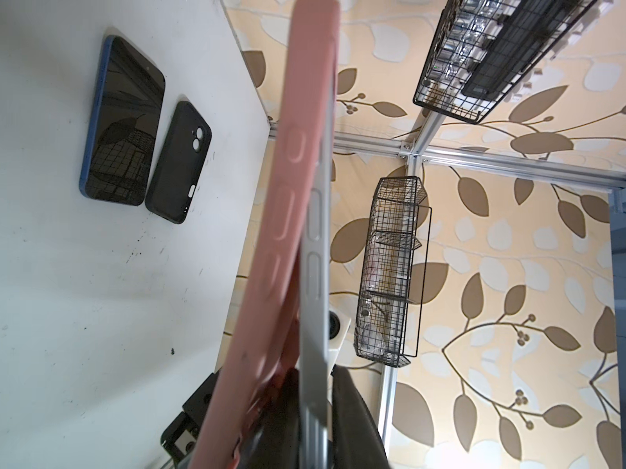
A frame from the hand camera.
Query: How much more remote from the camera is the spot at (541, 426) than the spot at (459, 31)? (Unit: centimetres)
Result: 33.5 cm.
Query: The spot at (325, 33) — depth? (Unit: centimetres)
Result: 5.6 cm.
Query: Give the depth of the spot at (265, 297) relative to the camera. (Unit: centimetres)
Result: 6.2 cm.
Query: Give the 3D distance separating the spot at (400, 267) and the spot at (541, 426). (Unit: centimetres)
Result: 45.5 cm.
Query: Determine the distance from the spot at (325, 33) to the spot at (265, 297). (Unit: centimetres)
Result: 5.6 cm.
